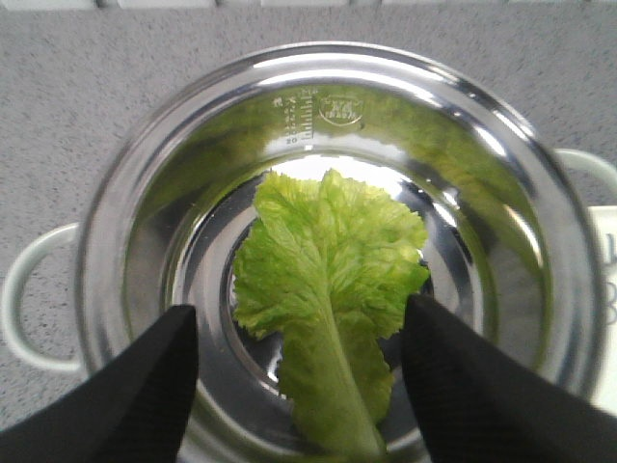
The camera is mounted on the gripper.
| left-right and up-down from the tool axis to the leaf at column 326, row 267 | Right: 1.9cm, down: 5.8cm |
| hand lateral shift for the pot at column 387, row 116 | Right: 5.7cm |
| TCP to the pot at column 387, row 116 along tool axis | 18.5cm |
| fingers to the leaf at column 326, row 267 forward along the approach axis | 13.9cm |
